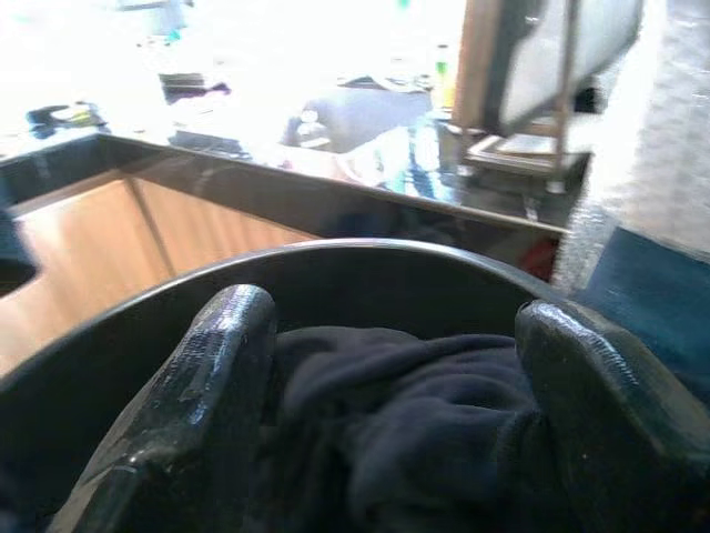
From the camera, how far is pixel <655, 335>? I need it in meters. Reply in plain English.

From the viewpoint of this photo, pixel <655, 335> is 0.271 m away.

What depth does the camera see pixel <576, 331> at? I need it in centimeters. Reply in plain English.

In this image, the depth of pixel <576, 331> is roughly 7.8 cm.

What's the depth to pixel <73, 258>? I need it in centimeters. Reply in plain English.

The estimated depth of pixel <73, 258> from the camera is 96.9 cm.

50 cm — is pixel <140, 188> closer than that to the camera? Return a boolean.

false

